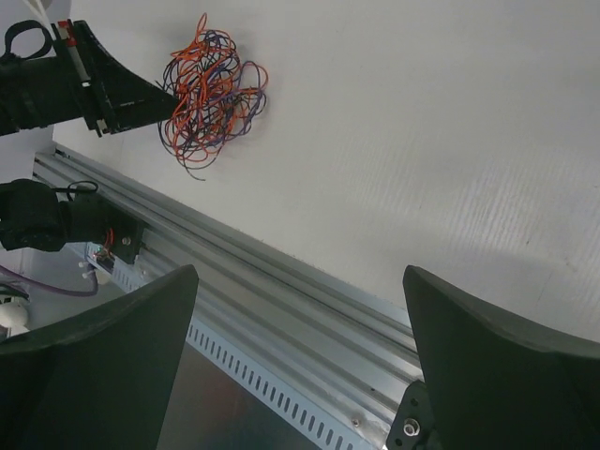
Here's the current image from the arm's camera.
the depth at point <302, 267> (centimeters)? Just the number.
37.8
the depth at point <572, 32> (centimeters)? Just the number.
25.6
the depth at point <450, 197> (centimeters)? Just the number.
29.8
the depth at point <381, 331> (centimeters)? Just the number.
33.3
the depth at point <18, 202> (centimeters)? Just the number.
45.2
the depth at point <222, 139> (centimeters)? Just the number.
42.2
So how far away from us is point <171, 284> in this picture (centimeters)? Just the number.
11.6
need distance point <18, 202> to point <450, 197>
(Unit: centimeters) Just the number.
50.2
